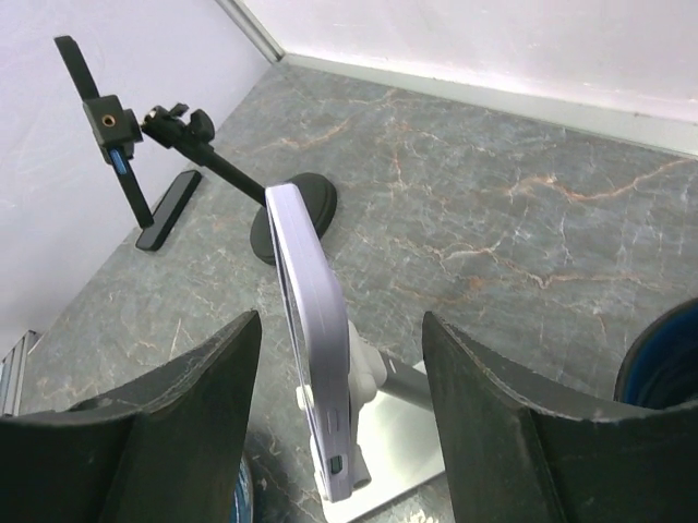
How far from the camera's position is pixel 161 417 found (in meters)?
0.068

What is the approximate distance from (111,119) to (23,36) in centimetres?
51.6

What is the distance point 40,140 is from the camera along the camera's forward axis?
70.7 centimetres

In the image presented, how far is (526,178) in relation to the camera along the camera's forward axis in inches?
12.40

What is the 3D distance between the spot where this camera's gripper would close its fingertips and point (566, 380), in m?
0.155

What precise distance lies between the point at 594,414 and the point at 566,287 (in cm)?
21.7

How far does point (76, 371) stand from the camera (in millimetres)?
610

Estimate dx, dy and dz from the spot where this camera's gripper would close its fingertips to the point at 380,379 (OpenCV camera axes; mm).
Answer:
(17, 33, 46)

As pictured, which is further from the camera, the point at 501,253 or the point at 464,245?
the point at 464,245

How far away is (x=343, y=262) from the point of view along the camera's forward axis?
0.389 m

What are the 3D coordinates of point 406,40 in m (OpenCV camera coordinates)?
(0.064, -0.239, 0.456)

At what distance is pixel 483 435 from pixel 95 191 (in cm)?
86.8

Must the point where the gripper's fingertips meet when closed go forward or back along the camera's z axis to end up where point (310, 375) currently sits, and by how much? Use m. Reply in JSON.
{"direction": "back", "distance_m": 0.023}

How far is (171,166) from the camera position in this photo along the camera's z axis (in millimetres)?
828

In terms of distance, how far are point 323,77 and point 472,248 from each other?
1.348ft

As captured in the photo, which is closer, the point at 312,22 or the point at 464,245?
the point at 464,245

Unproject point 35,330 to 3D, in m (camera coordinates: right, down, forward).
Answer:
(-0.618, 0.135, 0.836)

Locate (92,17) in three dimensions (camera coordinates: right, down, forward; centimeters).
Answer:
(-40.6, -39.0, 67.2)

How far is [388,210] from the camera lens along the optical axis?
0.386 meters

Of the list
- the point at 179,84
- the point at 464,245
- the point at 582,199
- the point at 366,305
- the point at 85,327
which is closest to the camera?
the point at 582,199

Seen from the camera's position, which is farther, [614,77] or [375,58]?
[375,58]

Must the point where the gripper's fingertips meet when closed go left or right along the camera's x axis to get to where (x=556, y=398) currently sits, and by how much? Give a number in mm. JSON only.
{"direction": "right", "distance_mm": 39}

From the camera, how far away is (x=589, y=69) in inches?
12.00

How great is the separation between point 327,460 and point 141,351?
438 millimetres

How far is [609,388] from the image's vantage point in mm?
219

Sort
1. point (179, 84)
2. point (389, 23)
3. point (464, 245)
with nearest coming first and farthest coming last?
1. point (464, 245)
2. point (389, 23)
3. point (179, 84)

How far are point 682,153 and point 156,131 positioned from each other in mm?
377
